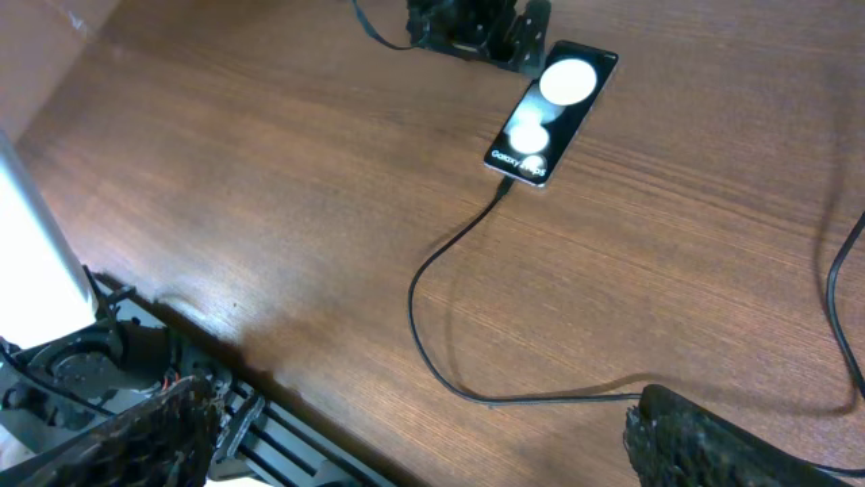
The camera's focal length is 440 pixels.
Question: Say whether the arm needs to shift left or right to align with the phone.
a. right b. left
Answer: a.

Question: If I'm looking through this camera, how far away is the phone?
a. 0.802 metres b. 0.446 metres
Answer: b.

